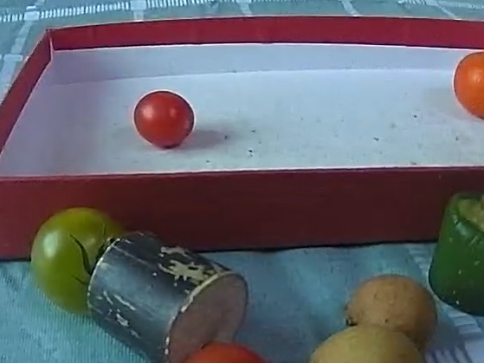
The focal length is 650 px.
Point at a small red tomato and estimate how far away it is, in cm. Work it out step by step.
Pixel: (163, 118)
Edge pixels: (136, 105), (190, 132)
Span in pixels = sqrt((190 - 136)^2 + (132 - 105)^2) = 60 px
Actual span ≈ 2.7 cm
Depth = focal length * actual span / span in pixels = 650 * 2.7 / 60 = 29.3 cm
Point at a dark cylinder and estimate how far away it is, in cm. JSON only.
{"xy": [166, 300], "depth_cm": 16.6}
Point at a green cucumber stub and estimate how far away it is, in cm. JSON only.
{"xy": [478, 262], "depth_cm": 19.5}
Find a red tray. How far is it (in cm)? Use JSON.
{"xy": [333, 215], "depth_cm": 22.4}
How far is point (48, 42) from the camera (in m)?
0.353
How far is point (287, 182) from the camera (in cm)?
21.3
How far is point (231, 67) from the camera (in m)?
0.376
